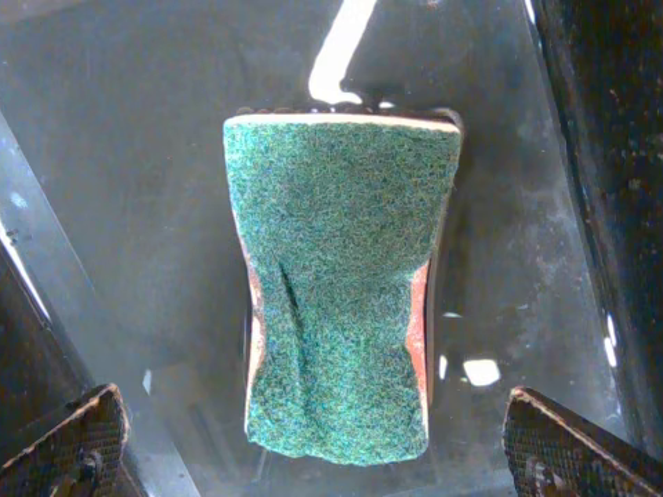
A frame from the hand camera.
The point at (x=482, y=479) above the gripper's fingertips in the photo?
No.

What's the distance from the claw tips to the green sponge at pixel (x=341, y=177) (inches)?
The Euclidean distance from the gripper fingertips to the green sponge at pixel (x=341, y=177) is 2.0 inches.

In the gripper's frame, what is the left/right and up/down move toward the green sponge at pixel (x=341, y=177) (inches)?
To line the gripper up with the green sponge at pixel (x=341, y=177) in its own frame, it should move 0.3 inches right and 1.7 inches up.

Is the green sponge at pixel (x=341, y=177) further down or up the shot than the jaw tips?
In the shot, the green sponge at pixel (x=341, y=177) appears further up.

